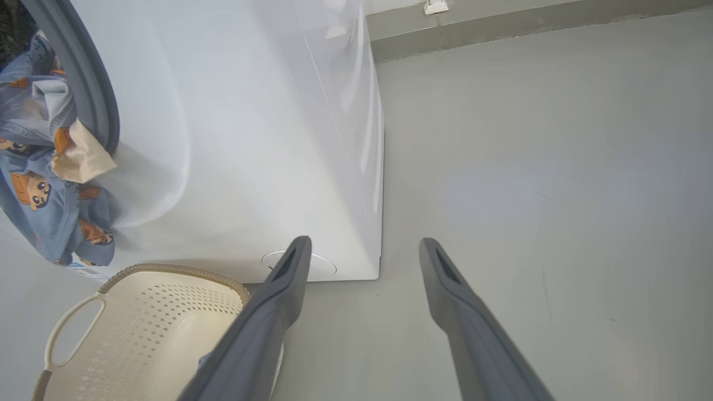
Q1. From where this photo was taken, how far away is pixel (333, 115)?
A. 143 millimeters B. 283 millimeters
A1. B.

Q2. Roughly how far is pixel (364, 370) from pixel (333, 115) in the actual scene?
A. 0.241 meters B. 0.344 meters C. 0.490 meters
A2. B.

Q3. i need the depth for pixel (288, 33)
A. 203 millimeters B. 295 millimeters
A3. A.

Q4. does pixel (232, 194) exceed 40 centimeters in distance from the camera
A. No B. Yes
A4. A.

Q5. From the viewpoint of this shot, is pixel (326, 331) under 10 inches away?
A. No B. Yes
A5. A.

